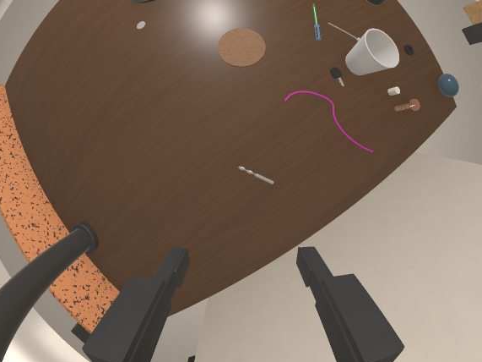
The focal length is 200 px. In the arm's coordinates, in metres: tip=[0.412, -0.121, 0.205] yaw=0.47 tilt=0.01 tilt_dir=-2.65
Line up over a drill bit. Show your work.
Drill bit: at (257, 175)
Spot straight below the gripper: (243, 190)
Offset right in the image ≈ 0.026 m
Offset up in the image ≈ 0.031 m
Image right, in the arm's axes = (cos(yaw), sin(yaw)) = (cos(0.47), sin(0.47)) = (0.892, 0.453)
Image up, in the arm's axes = (-sin(yaw), cos(yaw)) = (-0.453, 0.892)
Move = offset right * image right + offset up * image up = 0.026 * (0.892, 0.453) + 0.031 * (-0.453, 0.892) = (0.009, 0.039) m
Target = tip + move = (0.412, -0.121) + (0.009, 0.039) = (0.421, -0.082) m
Length of the move = sqrt(0.009^2 + 0.039^2) = 0.040 m
Lined up to begin with (within 0.02 m)? 0.040 >= 0.02, so no
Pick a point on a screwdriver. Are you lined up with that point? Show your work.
Screwdriver: at (316, 26)
Spot straight below the gripper: (243, 190)
Offset right in the image ≈ 0.154 m
Offset up in the image ≈ 0.352 m
Image right, in the arm's axes = (cos(yaw), sin(yaw)) = (cos(0.47), sin(0.47)) = (0.892, 0.453)
Image up, in the arm's axes = (-sin(yaw), cos(yaw)) = (-0.453, 0.892)
Move = offset right * image right + offset up * image up = 0.154 * (0.892, 0.453) + 0.352 * (-0.453, 0.892) = (-0.022, 0.384) m
Target = tip + move = (0.412, -0.121) + (-0.022, 0.384) = (0.390, 0.263) m
Length of the move = sqrt((-0.022)^2 + 0.384^2) = 0.385 m
Lined up (within 0.02 m)? 0.385 >= 0.02, so no
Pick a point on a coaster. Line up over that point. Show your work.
Coaster: at (241, 47)
Spot straight below the gripper: (243, 190)
Offset right in the image ≈ 0.000 m
Offset up in the image ≈ 0.286 m
Image right, in the arm's axes = (cos(yaw), sin(yaw)) = (cos(0.47), sin(0.47)) = (0.892, 0.453)
Image up, in the arm's axes = (-sin(yaw), cos(yaw)) = (-0.453, 0.892)
Move = offset right * image right + offset up * image up = 0.000 * (0.892, 0.453) + 0.286 * (-0.453, 0.892) = (-0.130, 0.255) m
Target = tip + move = (0.412, -0.121) + (-0.130, 0.255) = (0.282, 0.134) m
Length of the move = sqrt((-0.130)^2 + 0.255^2) = 0.286 m
Lined up to begin with (within 0.02 m)? 0.286 >= 0.02, so no
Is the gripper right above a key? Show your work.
Key: at (337, 74)
Spot straight below the gripper: (243, 190)
Offset right in the image ≈ 0.192 m
Offset up in the image ≈ 0.245 m
Image right, in the arm's axes = (cos(yaw), sin(yaw)) = (cos(0.47), sin(0.47)) = (0.892, 0.453)
Image up, in the arm's axes = (-sin(yaw), cos(yaw)) = (-0.453, 0.892)
Move = offset right * image right + offset up * image up = 0.192 * (0.892, 0.453) + 0.245 * (-0.453, 0.892) = (0.060, 0.306) m
Target = tip + move = (0.412, -0.121) + (0.060, 0.306) = (0.472, 0.185) m
Length of the move = sqrt(0.060^2 + 0.306^2) = 0.312 m
Lined up (within 0.02 m)? 0.312 >= 0.02, so no
